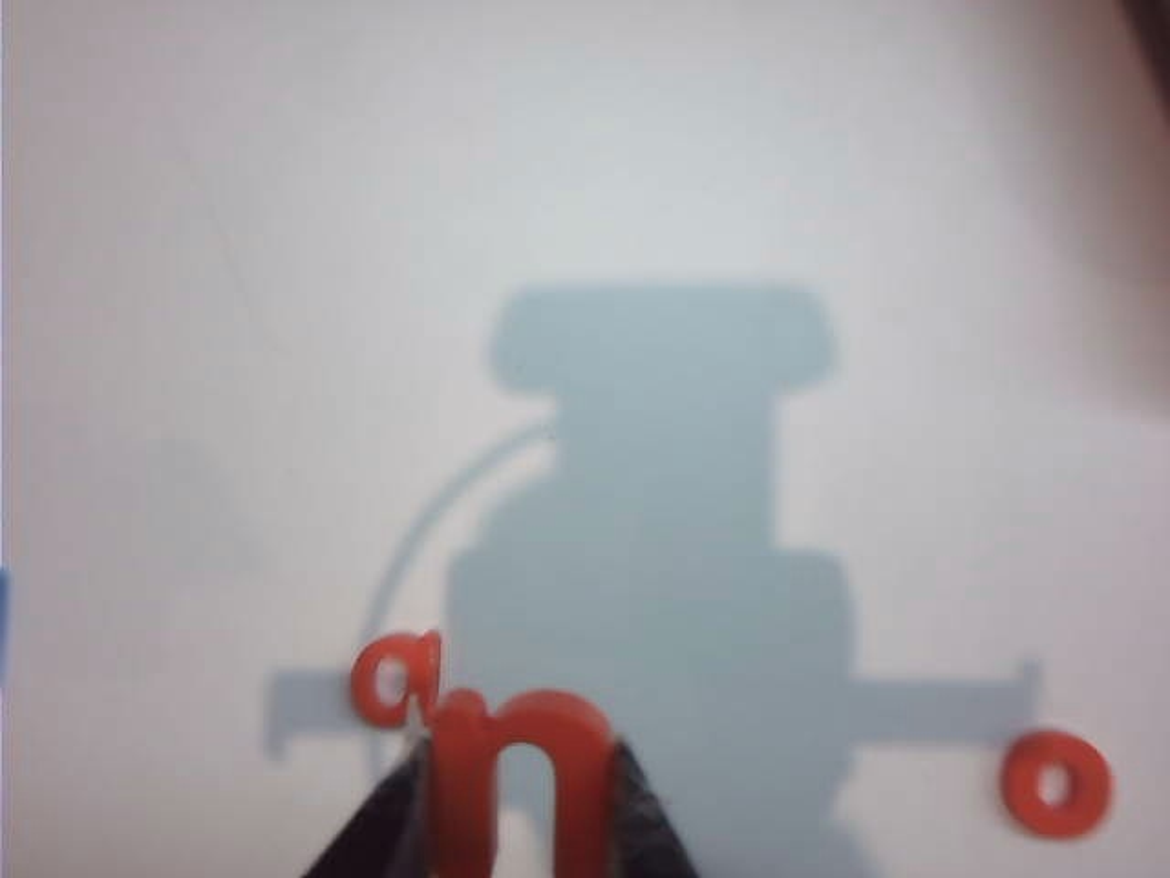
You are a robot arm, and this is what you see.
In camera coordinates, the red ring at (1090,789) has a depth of 19.6 cm.
